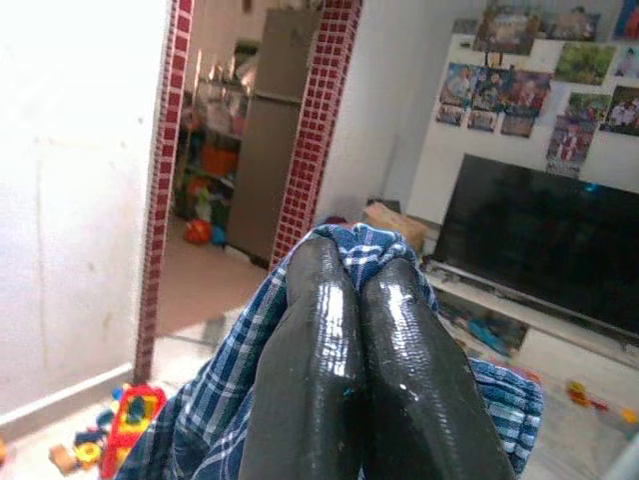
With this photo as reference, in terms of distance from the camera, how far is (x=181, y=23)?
1117mm

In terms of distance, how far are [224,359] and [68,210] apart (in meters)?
1.14

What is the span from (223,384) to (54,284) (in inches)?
46.87

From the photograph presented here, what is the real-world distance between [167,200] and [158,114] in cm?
26.5

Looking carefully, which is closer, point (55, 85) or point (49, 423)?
point (55, 85)

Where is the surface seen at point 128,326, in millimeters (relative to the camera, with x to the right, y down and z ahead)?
(-636, 285, 1305)

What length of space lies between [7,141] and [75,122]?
6.07 inches

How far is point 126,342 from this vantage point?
4.315 ft

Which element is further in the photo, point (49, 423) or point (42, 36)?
point (49, 423)

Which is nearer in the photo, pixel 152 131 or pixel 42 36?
pixel 42 36

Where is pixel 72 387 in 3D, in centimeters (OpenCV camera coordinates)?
(-75.7, 44.7, 120.3)

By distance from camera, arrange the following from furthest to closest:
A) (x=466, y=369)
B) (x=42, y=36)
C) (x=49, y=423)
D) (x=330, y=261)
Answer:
(x=49, y=423) → (x=42, y=36) → (x=330, y=261) → (x=466, y=369)

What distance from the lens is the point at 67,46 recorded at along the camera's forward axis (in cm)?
94.5

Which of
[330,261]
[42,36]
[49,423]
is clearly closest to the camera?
[330,261]

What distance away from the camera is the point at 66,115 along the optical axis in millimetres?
986

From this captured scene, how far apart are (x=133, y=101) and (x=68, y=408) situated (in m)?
0.93

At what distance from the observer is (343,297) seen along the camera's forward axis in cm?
7.1

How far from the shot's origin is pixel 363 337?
0.222ft

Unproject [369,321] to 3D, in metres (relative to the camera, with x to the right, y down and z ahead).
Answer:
(0.008, 0.014, 0.068)

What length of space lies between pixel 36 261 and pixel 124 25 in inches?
25.45

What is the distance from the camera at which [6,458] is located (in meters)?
1.06

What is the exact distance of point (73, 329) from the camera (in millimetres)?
1152

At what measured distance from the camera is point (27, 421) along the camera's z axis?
3.644ft
